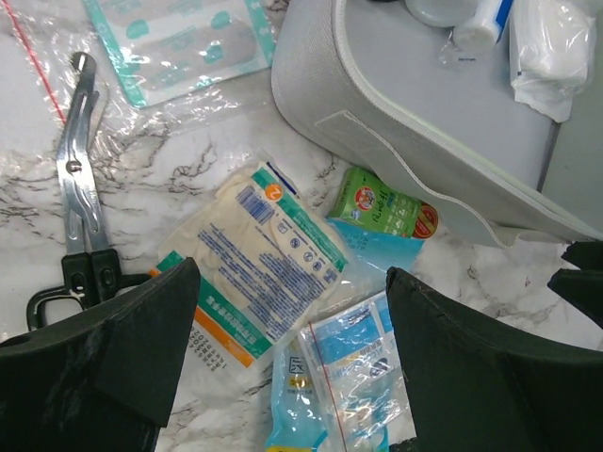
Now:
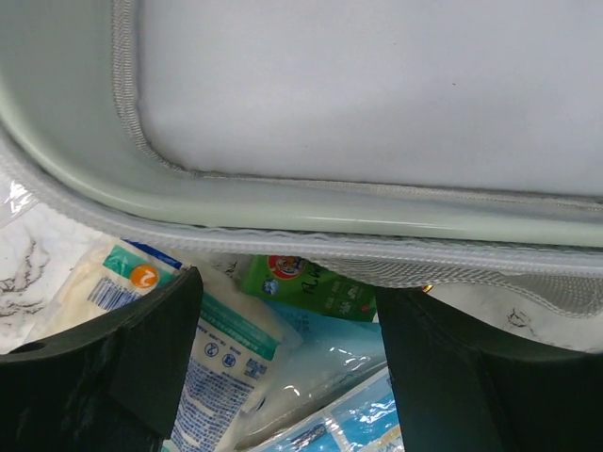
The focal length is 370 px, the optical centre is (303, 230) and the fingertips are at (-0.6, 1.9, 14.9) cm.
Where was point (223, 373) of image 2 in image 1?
[311, 274]
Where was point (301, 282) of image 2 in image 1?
[371, 214]
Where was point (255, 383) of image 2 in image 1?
[327, 286]
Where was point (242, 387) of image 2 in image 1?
[319, 286]
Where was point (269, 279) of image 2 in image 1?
[355, 209]
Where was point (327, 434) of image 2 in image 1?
[371, 316]
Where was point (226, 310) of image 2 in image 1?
[320, 232]
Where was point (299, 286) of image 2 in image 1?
[370, 216]
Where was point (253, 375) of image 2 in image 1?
[328, 280]
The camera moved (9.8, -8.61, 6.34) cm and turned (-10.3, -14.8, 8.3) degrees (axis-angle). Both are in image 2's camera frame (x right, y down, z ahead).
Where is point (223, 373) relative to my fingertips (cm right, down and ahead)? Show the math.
Same point in image 1: (311, 274)
Lens distortion: small
With the camera's turn undone = (311, 274) rotated by (10.3, 14.8, -8.3) degrees = (411, 199)
Shift in x = 411 - 223 = 188 px
Pixels from centre = 411 - 303 = 108 px
Depth = (focal length * move right - pixels from centre * move ahead) / shift = (370 * 9.8 - 108 * 6.34) / 188 = (3626 - 684.72) / 188 = 2941.28 / 188 = 15.6 cm
Right of the camera = (x - centre x) * depth / focal length = (223 - 303) * 15.6 / 370 = -3.4 cm
Down from the camera = (y - centre y) * depth / focal length = (373 - 230) * 15.6 / 370 = 6.0 cm
Offset = (right, down, depth) - fingertips = (-3.4, 6.0, 15.6) - (-0.6, 1.9, 14.9) = (-2.8, 4.1, 0.7) cm
If I closed now, would that point be between the fingertips? no
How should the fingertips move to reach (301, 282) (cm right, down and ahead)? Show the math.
Same point in image 1: (371, 214)
Lens distortion: small
With the camera's turn undone = (371, 214) rotated by (10.3, 14.8, -8.3) degrees = (472, 123)
Shift in x = 472 - 301 = 171 px
Pixels from centre = 472 - 303 = 169 px
Depth = (focal length * move right - pixels from centre * move ahead) / shift = (370 * 9.8 - 169 * 6.34) / 171 = (3626 - 1071.46) / 171 = 2554.54 / 171 = 14.9 cm
Right of the camera = (x - centre x) * depth / focal length = (301 - 303) * 14.9 / 370 = -0.1 cm
Down from the camera = (y - centre y) * depth / focal length = (282 - 230) * 14.9 / 370 = 2.1 cm
Offset = (right, down, depth) - fingertips = (-0.1, 2.1, 14.9) - (-0.6, 1.9, 14.9) = (0.5, 0.2, 0.0) cm
If I closed now, would that point be between the fingertips? yes
